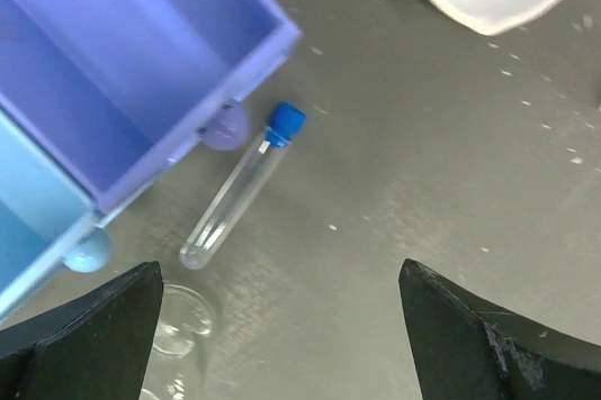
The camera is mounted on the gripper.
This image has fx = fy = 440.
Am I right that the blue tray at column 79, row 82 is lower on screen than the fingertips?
no
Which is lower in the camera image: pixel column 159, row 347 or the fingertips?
pixel column 159, row 347
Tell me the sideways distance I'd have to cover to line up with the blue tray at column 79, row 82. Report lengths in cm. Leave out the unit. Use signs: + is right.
-8
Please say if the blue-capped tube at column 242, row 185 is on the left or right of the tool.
left
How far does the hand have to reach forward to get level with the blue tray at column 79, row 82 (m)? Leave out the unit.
0.07
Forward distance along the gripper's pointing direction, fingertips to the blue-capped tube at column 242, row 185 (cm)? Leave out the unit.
6
